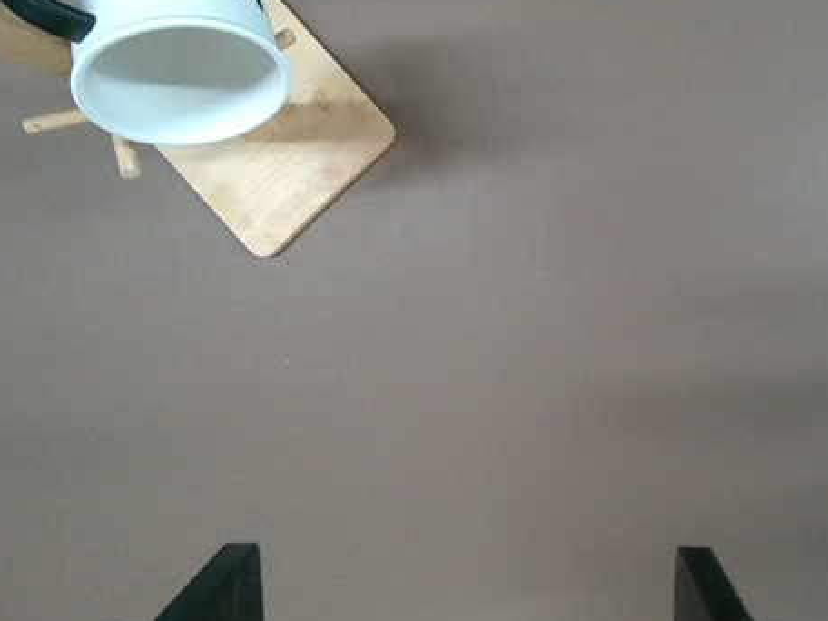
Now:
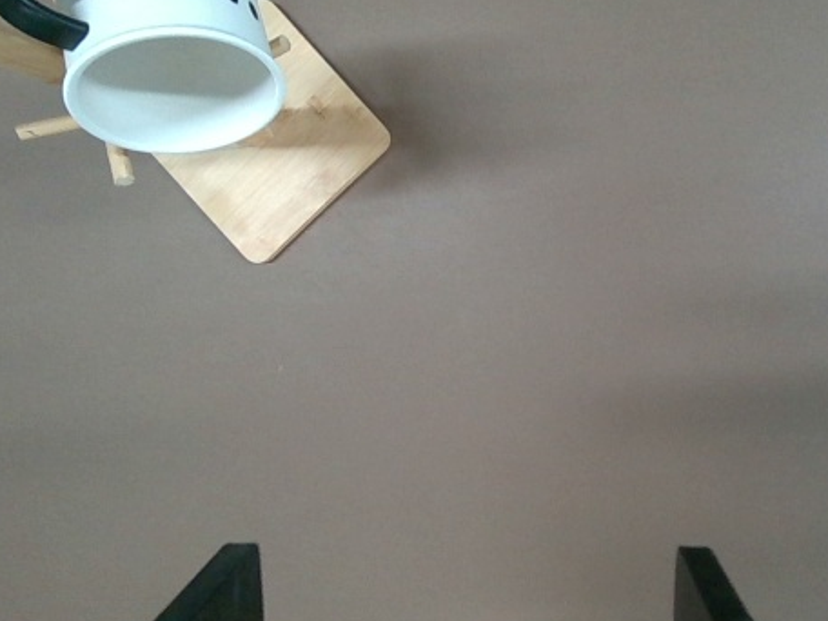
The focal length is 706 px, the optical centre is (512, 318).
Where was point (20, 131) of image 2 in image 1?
[27, 125]
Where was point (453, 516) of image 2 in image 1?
[457, 510]
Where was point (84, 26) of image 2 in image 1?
[91, 17]
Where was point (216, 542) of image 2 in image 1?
[217, 541]
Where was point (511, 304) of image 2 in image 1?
[515, 297]
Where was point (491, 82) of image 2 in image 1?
[495, 76]
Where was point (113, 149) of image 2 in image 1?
[120, 142]
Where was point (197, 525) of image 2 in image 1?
[202, 518]
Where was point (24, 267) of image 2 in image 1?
[31, 261]
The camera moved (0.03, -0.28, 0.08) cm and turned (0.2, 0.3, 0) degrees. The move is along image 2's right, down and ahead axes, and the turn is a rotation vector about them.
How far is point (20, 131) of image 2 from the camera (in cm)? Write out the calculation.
In image 1: (27, 125)
Lens distortion: small
Corrected for the turn = (27, 125) rotated by (-0.2, -0.3, 0) degrees = (22, 127)
Shift in y = 127 - 131 = -4 px, too small to triangulate
Depth by eye ~ 42.6 cm
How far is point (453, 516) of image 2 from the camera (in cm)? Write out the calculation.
In image 1: (457, 510)
Lens distortion: small
Corrected for the turn = (457, 510) rotated by (-0.2, -0.3, 0) degrees = (453, 513)
Shift in y = 513 - 516 = -3 px, too small to triangulate
Depth by eye ~ 61.1 cm
